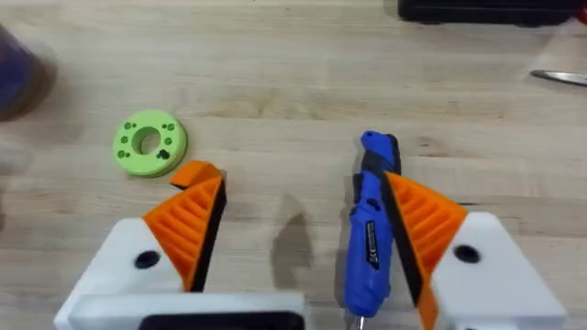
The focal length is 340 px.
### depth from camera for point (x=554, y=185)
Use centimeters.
39.9 cm

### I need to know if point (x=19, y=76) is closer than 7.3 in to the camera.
no

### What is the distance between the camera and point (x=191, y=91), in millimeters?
464 mm

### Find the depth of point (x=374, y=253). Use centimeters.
34.7 cm

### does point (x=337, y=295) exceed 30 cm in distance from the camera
yes

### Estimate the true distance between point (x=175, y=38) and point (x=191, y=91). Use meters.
0.093 m

